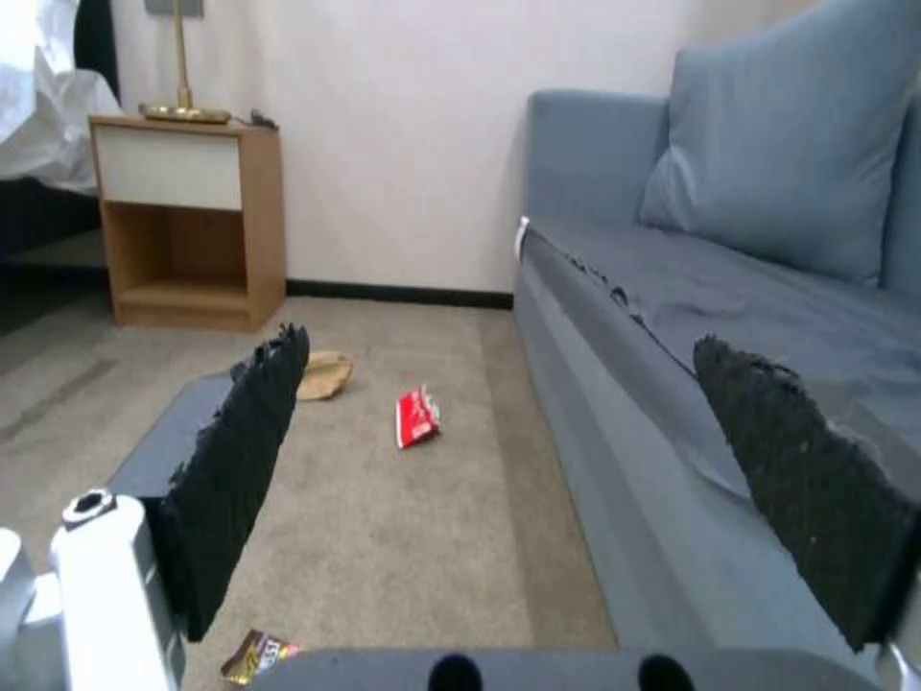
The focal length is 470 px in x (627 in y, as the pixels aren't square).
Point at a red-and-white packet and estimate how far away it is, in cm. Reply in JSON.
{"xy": [416, 417], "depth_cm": 101.6}
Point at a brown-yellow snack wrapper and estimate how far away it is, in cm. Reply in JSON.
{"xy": [254, 656], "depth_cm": 55.1}
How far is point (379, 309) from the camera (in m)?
1.623
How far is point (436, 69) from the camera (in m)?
1.533
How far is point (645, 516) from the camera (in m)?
0.512
